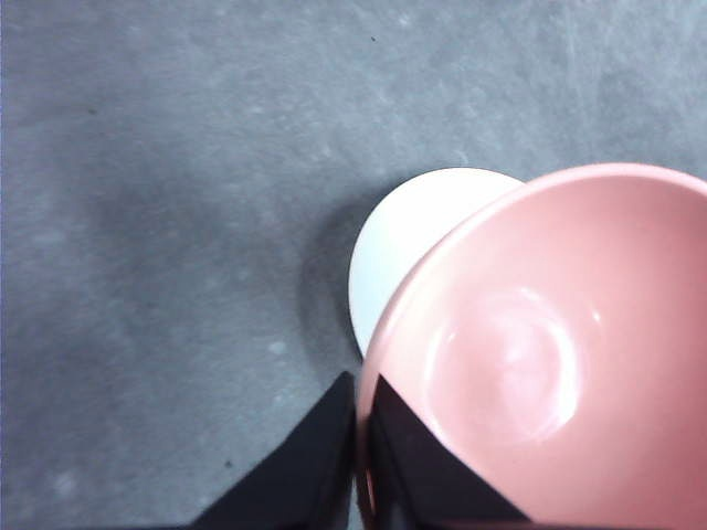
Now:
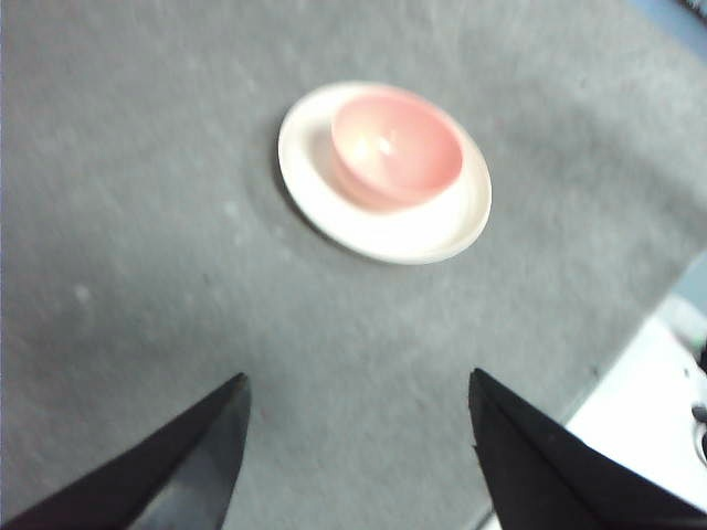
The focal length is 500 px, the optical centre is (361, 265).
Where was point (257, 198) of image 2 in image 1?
[315, 329]
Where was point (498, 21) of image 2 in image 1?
[651, 58]
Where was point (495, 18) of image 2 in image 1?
[648, 52]
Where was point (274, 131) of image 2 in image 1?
[347, 224]
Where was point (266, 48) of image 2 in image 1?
[351, 94]
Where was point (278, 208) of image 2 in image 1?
[340, 345]
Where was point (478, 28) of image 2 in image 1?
[625, 67]
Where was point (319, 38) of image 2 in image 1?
[421, 79]
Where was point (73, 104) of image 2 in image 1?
[94, 178]
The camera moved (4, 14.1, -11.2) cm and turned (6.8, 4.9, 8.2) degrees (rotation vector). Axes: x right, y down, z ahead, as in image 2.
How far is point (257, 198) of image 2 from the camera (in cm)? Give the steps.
Match in image 1: (315, 329)
Lens distortion: small
With the camera's turn undone = (315, 329) rotated by (-6.8, -4.9, -8.2) degrees = (284, 401)
Shift in y = 401 - 198 = 203 px
Pixels from centre = 401 - 265 = 136 px
Depth = (focal length * move down - pixels from centre * move ahead) / shift = (500 * 14.1 - 136 * (-11.2)) / 203 = (7050 - (-1523.2)) / 203 = 8573.2 / 203 = 42.2 cm
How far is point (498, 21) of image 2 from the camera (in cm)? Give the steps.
Match in image 1: (651, 58)
Lens distortion: small
With the camera's turn undone = (651, 58) rotated by (-6.8, -4.9, -8.2) degrees = (560, 99)
Shift in y = 99 - 21 = 78 px
Pixels from centre = 99 - 265 = -166 px
Depth = (focal length * move down - pixels from centre * move ahead) / shift = (500 * 14.1 - (-166) * (-11.2)) / 78 = (7050 - 1859.2) / 78 = 5190.8 / 78 = 66.5 cm
